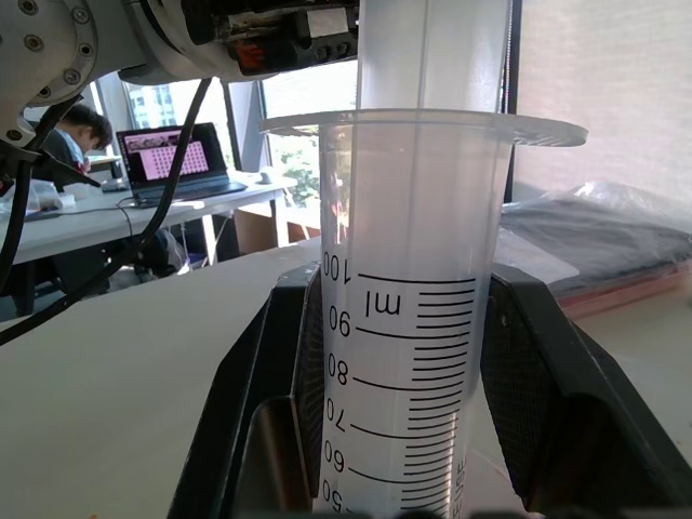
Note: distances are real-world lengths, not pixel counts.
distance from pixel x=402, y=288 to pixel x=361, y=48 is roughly 0.045 meters
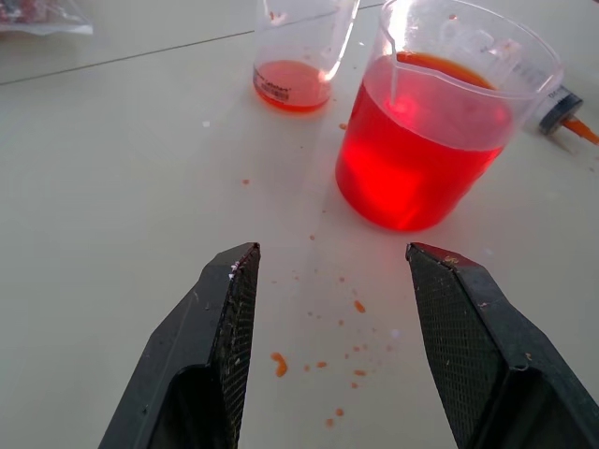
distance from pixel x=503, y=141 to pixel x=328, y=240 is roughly 0.113 meters
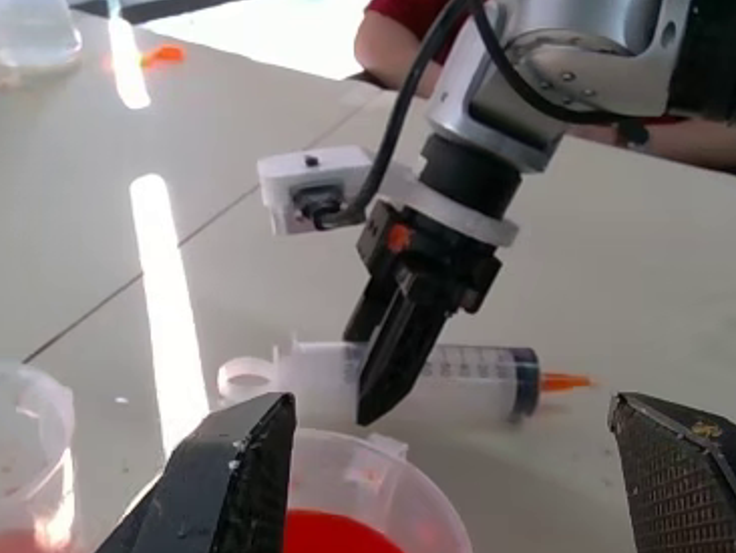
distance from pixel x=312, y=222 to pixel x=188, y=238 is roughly 0.208 meters
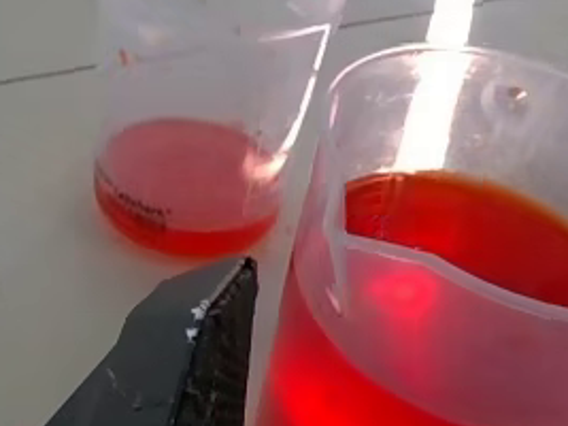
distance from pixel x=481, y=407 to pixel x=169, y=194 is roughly 0.146 meters
